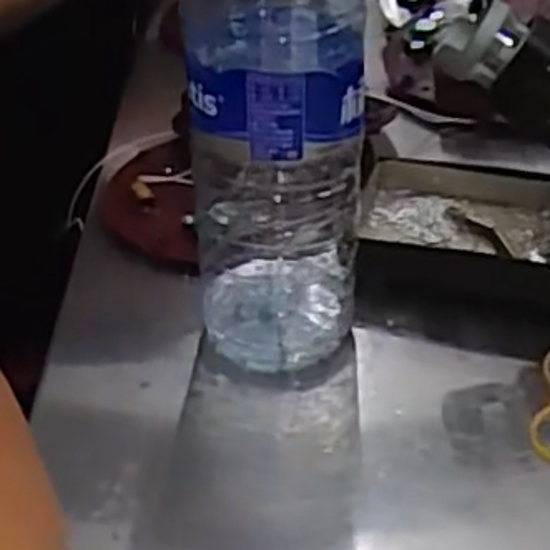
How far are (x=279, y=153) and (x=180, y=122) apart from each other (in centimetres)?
23.7

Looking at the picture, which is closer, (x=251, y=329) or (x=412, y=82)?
(x=251, y=329)

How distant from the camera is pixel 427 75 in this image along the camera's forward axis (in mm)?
576

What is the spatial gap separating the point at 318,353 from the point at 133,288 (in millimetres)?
108

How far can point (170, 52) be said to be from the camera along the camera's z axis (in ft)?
2.304

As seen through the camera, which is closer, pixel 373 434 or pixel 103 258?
pixel 373 434

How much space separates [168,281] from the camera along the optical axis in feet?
1.501

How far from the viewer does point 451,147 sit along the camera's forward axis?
1.813ft

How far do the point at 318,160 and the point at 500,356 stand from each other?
0.467ft

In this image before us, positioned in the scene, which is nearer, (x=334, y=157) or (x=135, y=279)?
(x=334, y=157)

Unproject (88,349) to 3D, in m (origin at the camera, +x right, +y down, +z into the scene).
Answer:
(-0.087, 0.035, 0.457)

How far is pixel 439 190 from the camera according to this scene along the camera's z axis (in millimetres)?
485

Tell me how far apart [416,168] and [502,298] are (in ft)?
0.325

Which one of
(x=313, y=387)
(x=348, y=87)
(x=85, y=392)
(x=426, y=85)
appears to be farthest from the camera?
(x=426, y=85)

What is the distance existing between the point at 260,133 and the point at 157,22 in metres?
0.400

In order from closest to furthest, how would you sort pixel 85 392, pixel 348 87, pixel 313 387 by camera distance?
pixel 348 87 < pixel 313 387 < pixel 85 392

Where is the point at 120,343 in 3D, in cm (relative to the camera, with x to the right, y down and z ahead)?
(-7.1, 3.1, 45.3)

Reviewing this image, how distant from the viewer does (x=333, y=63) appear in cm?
32.0

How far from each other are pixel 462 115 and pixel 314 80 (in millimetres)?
246

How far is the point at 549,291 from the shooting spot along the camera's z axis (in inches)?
16.01

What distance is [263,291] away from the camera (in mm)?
416

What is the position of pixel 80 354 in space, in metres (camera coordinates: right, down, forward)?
(-0.091, 0.037, 0.459)

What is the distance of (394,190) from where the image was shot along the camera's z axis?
486mm
